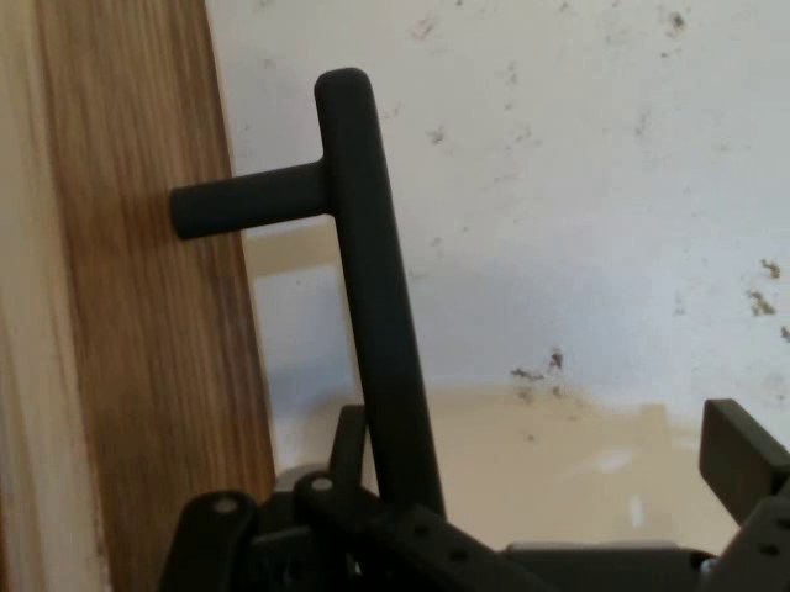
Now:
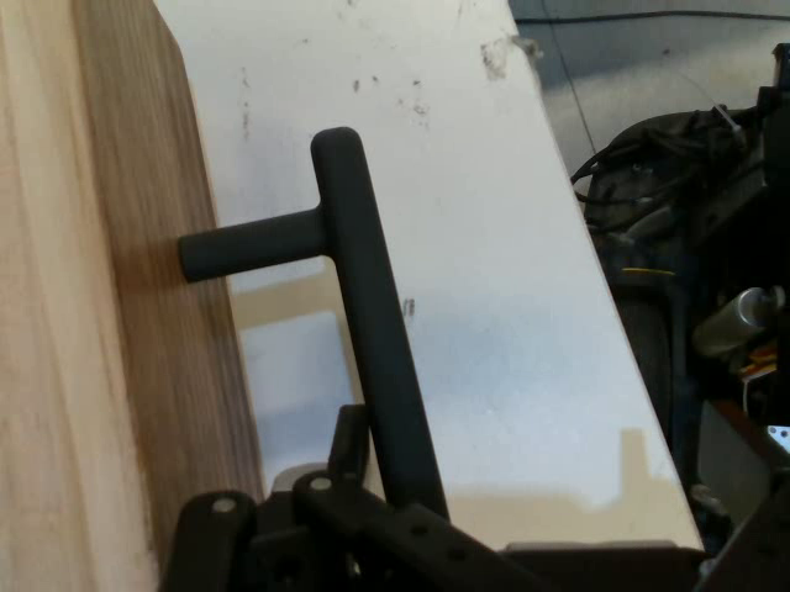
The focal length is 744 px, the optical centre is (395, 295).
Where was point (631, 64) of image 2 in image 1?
out of view
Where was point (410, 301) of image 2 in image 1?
out of view
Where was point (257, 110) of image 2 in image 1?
out of view
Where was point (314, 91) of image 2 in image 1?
out of view
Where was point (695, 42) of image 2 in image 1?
out of view
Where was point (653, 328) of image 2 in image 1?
out of view
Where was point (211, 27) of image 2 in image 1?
out of view
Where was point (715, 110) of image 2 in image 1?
out of view
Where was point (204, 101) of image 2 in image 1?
out of view
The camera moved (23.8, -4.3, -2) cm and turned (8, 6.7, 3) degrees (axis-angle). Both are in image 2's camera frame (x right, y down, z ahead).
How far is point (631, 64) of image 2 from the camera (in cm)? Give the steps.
Match in image 1: out of view, so can't triangulate
Depth by eye ≈ 88.1 cm
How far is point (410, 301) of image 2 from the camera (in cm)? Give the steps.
Match in image 1: out of view, so can't triangulate
Depth by eye ≈ 26.9 cm
